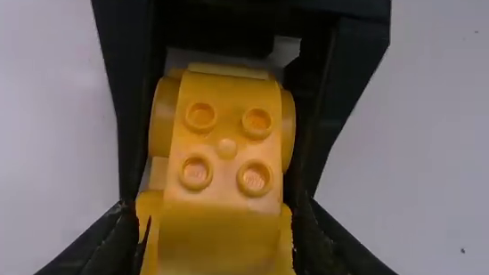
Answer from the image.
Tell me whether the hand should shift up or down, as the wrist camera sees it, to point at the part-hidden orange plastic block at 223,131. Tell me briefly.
The answer is up.
